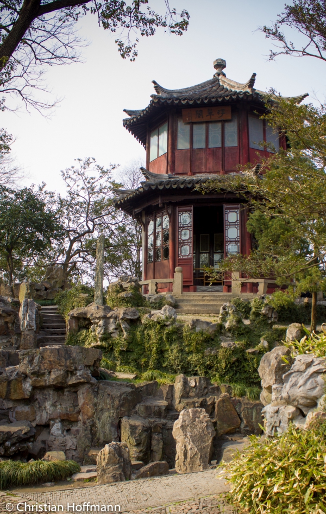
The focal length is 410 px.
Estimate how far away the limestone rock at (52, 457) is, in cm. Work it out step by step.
Endpoints: (41, 458), (66, 458)
Actual span: about 40.2 cm
Span in the image = 66 - 41 = 25 px
Depth = focal length * actual span / span in the image = 410 * 40.2 / 25 = 659.3 cm
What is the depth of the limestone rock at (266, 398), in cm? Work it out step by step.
Endpoints: (264, 387), (264, 406)
Actual span: about 25.8 cm
Span in the image = 406 - 387 = 19 px
Depth = focal length * actual span / span in the image = 410 * 25.8 / 19 = 556.7 cm
